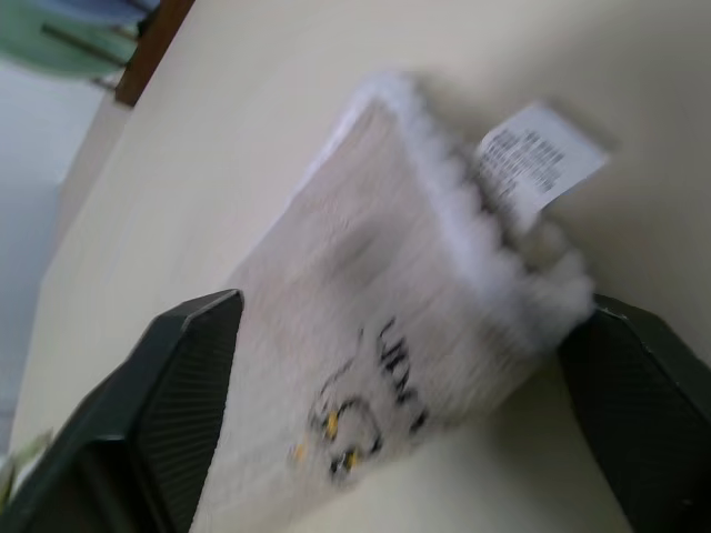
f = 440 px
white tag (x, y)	(539,154)
